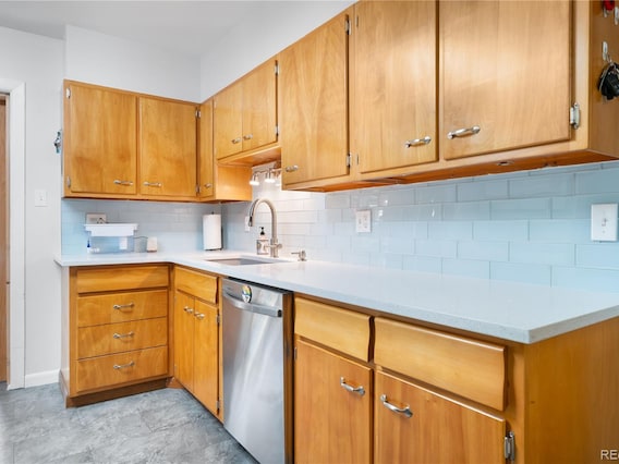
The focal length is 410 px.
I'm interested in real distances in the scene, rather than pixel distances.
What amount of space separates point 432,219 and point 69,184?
236 centimetres

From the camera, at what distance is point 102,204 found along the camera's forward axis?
10.2 feet

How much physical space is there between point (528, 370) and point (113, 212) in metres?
3.04

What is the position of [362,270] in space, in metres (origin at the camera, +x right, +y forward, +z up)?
(0.25, 1.91, -0.18)

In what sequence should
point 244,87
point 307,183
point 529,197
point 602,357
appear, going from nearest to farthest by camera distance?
point 602,357
point 529,197
point 307,183
point 244,87

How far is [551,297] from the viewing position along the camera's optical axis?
3.79 feet

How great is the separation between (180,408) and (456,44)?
2.37 metres

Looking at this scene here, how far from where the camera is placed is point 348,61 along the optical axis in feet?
5.86

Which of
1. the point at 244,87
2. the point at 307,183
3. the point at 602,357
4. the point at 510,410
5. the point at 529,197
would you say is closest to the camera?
the point at 510,410

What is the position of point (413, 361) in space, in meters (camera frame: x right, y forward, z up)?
(0.28, 1.09, -0.34)

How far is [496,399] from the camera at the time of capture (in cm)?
88

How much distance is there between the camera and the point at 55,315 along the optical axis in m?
3.02

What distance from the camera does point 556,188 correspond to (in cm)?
134

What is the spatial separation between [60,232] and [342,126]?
2320 millimetres

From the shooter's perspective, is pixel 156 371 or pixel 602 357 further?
pixel 156 371

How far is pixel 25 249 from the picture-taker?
2.91 meters

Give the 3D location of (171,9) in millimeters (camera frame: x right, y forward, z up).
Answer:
(-867, 2613, 1404)

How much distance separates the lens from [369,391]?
124 centimetres

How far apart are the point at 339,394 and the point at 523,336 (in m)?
0.73

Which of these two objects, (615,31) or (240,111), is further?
(240,111)

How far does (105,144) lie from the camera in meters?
2.85

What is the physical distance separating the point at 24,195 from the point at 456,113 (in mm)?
2907

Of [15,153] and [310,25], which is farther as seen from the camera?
[15,153]
